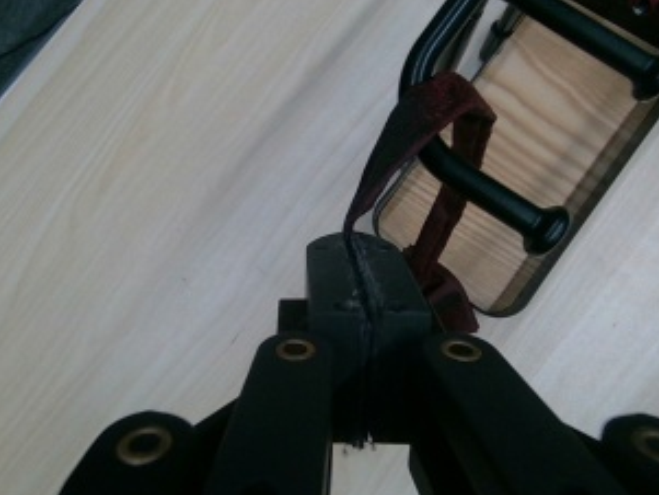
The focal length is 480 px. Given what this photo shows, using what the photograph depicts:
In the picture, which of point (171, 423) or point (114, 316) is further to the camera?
point (114, 316)

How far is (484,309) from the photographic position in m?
0.289

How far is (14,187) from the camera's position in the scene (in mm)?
338

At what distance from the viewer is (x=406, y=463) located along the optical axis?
28.8 cm

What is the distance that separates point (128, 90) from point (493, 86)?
25.3cm

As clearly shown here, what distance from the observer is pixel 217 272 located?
1.030 feet

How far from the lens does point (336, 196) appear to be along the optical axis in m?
0.313

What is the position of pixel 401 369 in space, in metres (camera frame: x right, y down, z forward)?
(0.013, 0.021, 0.084)

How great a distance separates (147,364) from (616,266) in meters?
0.301

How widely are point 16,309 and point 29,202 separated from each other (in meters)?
0.078

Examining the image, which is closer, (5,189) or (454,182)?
(454,182)

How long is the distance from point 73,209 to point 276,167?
5.92 inches

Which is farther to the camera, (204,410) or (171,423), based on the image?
(204,410)

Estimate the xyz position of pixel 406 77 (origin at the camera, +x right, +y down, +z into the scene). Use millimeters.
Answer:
(19, -43, 122)

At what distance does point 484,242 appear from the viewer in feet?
0.960

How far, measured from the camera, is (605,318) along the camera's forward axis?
290mm

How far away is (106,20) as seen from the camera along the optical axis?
347mm

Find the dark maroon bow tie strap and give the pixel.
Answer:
(417,117)
